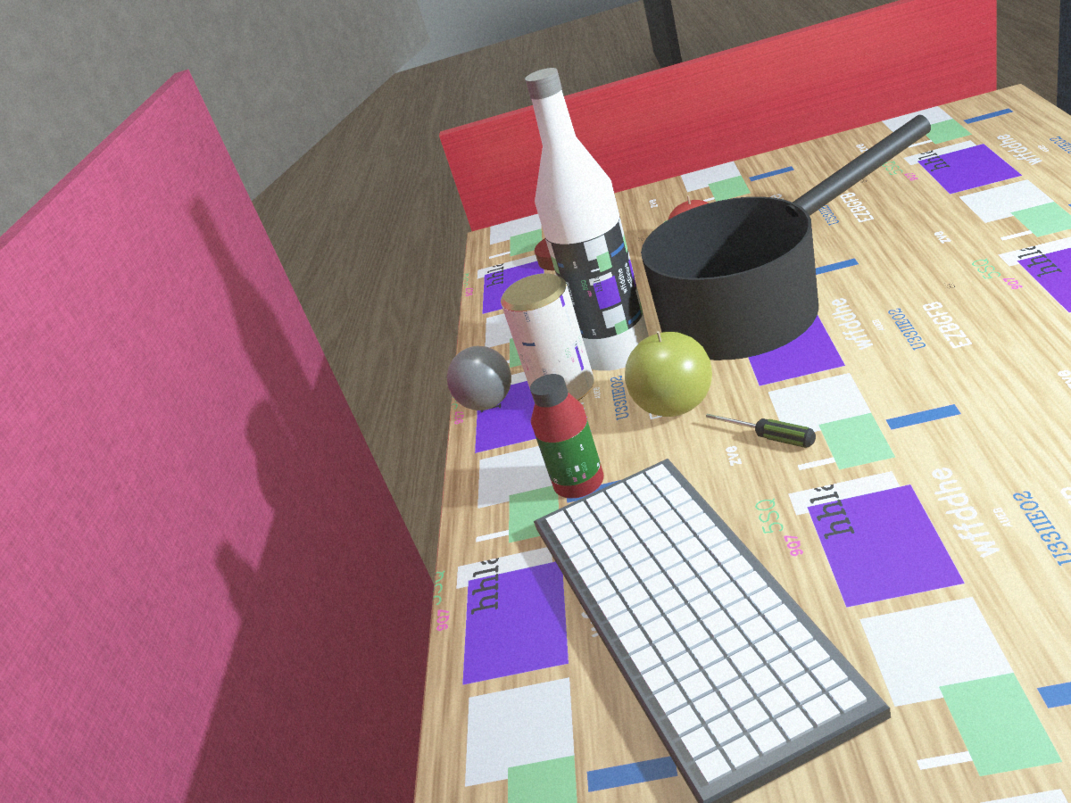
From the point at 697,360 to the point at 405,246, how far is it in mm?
2467

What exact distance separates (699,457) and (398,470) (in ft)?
4.581

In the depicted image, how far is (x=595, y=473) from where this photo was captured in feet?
2.723

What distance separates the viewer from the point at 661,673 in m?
0.637

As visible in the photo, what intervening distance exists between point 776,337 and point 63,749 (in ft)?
2.336

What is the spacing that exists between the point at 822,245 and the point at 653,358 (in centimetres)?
34.0

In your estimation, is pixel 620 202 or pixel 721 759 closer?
pixel 721 759

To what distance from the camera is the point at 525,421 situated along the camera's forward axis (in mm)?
951

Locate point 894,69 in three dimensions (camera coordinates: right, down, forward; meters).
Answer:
(0.519, -0.481, 1.366)

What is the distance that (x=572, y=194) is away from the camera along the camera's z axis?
2.880 feet

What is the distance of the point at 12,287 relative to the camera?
79.6cm

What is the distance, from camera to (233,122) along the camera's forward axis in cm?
398.9

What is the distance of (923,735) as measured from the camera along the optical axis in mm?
569

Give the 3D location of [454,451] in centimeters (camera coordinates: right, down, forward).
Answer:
(-8.1, 5.0, 94.2)

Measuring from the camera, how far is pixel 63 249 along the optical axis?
2.894ft

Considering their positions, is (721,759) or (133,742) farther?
(133,742)

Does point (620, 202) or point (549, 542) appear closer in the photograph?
point (549, 542)

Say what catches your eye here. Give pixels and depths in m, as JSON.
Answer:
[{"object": "ball", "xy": [478, 377], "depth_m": 0.944}, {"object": "keyboard", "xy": [706, 635], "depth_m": 0.652}]
